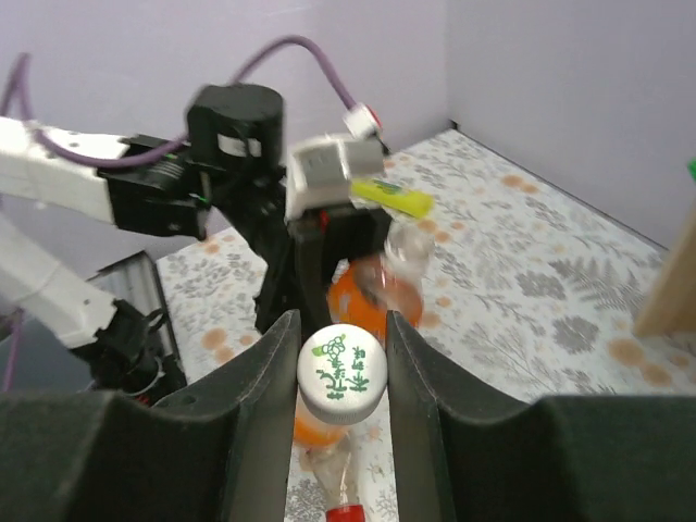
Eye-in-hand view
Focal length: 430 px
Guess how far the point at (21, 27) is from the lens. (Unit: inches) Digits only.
22.4
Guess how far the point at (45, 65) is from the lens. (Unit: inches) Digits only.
23.7
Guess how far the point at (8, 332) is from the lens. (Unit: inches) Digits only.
29.5
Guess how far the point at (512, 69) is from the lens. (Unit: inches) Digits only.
30.7
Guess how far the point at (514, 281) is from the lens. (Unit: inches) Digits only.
25.3
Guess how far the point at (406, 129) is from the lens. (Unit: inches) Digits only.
38.3
